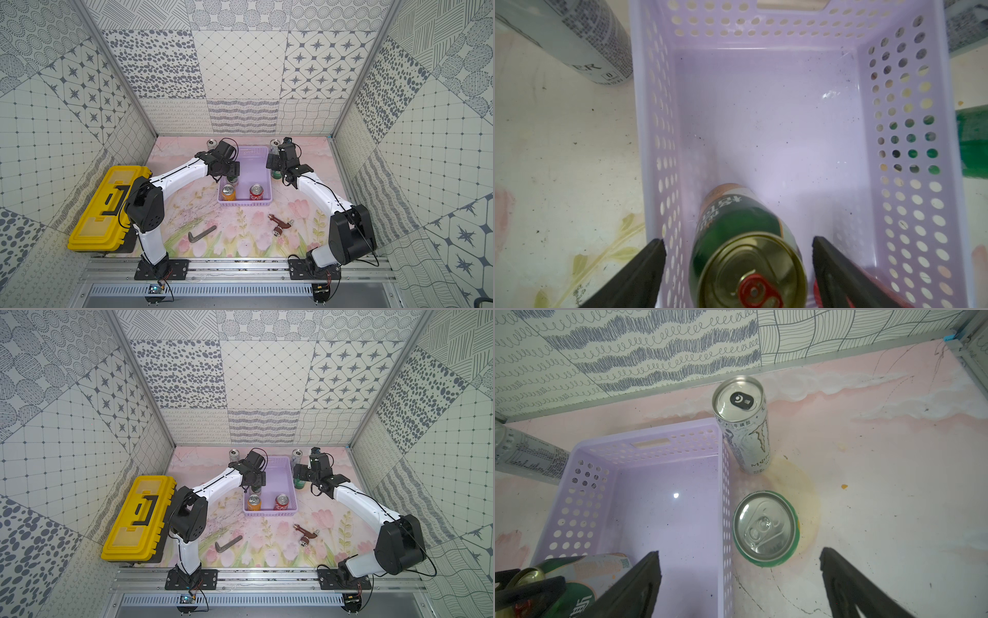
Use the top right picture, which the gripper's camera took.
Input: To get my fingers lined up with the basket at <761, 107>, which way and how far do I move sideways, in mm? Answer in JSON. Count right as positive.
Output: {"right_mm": 28}
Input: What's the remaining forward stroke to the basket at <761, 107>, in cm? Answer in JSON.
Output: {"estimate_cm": 14.3}
